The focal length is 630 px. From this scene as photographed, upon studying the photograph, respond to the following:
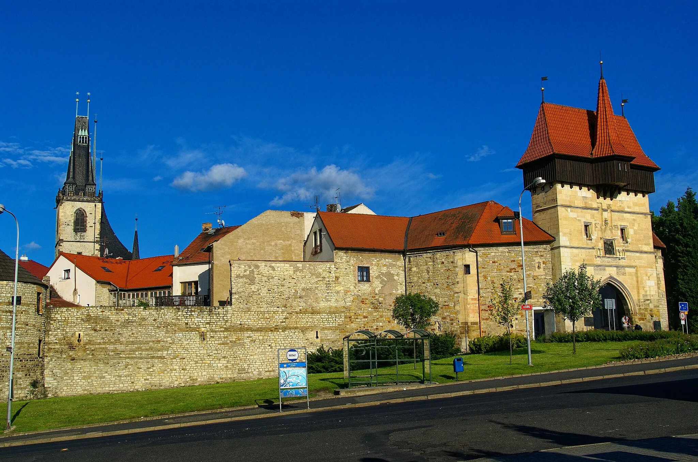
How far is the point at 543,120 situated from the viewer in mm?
46312

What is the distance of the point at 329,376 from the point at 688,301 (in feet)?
106

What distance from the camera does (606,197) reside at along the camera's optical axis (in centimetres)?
4512

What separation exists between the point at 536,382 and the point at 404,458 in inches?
501

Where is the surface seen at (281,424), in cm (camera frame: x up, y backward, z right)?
(-577, -1892, -203)

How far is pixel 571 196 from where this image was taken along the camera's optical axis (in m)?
44.0

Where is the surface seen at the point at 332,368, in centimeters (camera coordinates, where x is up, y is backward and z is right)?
(-813, -3750, -100)

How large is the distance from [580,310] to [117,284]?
4059 centimetres

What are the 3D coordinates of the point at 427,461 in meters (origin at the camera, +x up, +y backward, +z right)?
(-4.64, -12.74, 1.57)

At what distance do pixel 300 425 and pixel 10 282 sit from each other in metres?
22.7

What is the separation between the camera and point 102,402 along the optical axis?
30734 millimetres

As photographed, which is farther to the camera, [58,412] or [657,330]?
[657,330]

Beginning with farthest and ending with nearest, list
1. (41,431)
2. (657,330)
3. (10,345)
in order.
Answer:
(657,330), (10,345), (41,431)

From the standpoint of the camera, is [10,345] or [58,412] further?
[10,345]

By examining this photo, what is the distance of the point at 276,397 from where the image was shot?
26406 millimetres

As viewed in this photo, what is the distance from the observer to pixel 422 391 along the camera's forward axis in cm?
2461

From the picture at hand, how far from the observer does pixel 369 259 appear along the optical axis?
144ft

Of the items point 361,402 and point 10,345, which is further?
point 10,345

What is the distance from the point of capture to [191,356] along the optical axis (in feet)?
125

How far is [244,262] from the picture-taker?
40.4 meters

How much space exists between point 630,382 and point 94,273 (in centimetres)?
4780

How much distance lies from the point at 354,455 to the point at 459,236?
31056mm

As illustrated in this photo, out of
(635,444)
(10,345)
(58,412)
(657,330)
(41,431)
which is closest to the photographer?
(635,444)
